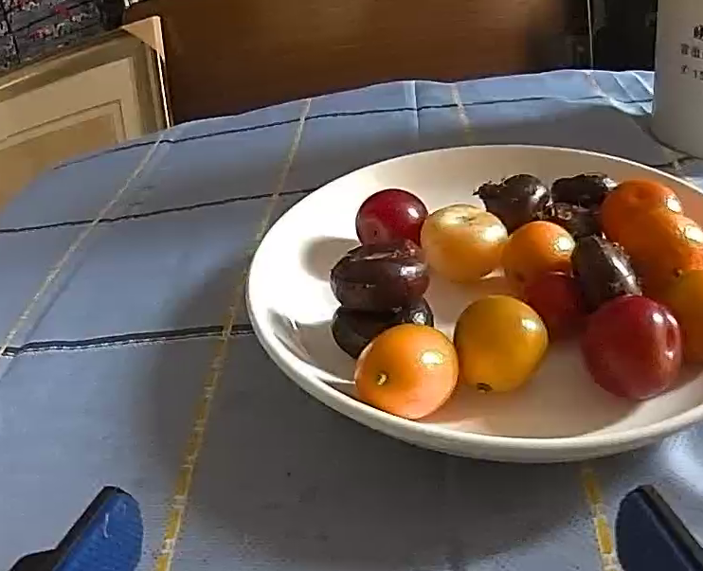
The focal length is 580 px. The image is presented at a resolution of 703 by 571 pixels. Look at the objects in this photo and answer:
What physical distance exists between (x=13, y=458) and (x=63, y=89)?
1.083 metres

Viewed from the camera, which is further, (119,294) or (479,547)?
(119,294)

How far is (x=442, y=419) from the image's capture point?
212 mm

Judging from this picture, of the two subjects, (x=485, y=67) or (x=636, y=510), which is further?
(x=485, y=67)

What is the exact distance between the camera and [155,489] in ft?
0.722

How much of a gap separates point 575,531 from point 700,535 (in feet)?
0.153

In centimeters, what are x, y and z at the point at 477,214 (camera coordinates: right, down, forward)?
(6.2, -3.6, 28.5)

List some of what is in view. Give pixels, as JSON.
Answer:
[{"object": "white plate", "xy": [290, 332]}]

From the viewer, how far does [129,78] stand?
3.544 ft

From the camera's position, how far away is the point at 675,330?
194mm

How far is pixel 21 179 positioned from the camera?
1.147 metres

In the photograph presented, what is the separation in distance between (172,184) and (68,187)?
0.137 meters

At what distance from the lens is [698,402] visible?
191 mm

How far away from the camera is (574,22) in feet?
3.514

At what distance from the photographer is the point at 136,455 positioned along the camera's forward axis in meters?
0.237

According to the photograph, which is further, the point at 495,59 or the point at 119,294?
the point at 495,59

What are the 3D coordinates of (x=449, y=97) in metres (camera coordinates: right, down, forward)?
(0.100, -0.198, 0.582)

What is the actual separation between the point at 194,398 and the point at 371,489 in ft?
0.331
